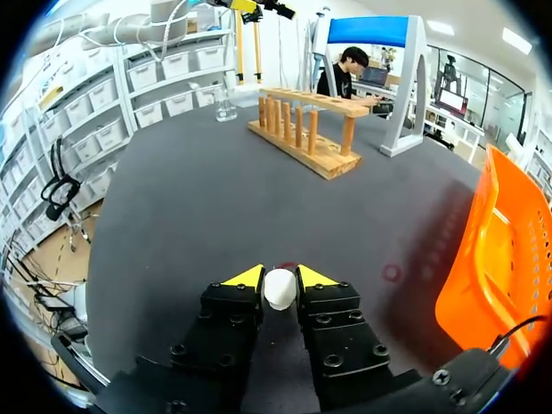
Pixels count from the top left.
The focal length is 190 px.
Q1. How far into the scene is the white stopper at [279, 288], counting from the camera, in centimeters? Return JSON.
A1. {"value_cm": 9.1}

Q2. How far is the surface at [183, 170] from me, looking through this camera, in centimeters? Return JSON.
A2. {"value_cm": 26.6}

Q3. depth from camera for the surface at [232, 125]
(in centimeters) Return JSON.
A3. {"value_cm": 40.8}

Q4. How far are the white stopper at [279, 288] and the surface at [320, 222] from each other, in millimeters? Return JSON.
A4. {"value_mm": 97}

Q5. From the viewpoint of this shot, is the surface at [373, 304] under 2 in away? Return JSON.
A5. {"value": false}

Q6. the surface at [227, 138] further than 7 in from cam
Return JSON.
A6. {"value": true}

